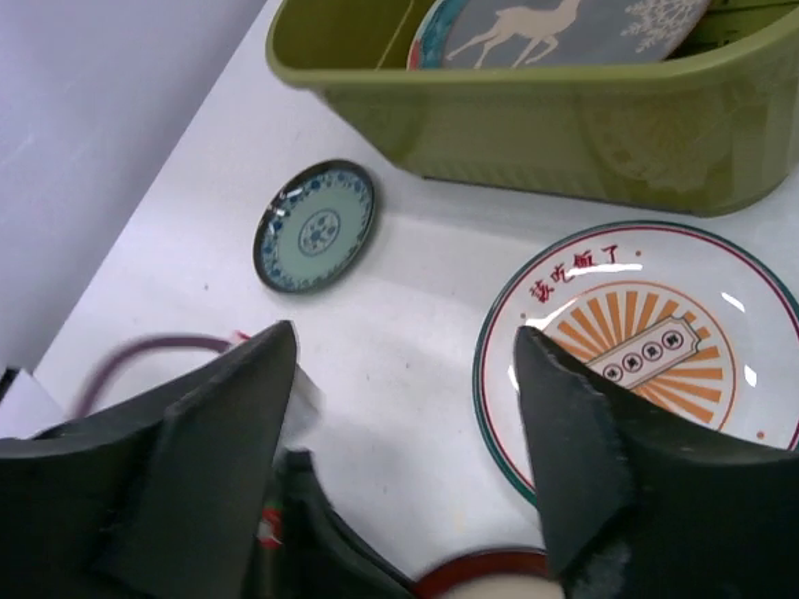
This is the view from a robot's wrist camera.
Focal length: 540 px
Question: How far do I shift left or right to line up with the small plate at pixel (315, 227)?
[A] right 110 millimetres [B] left 110 millimetres
Answer: B

Question: Work out how far left or right the grey deer plate at pixel (544, 2) is from the claw.
[A] right 98 millimetres [B] left 98 millimetres
Answer: A

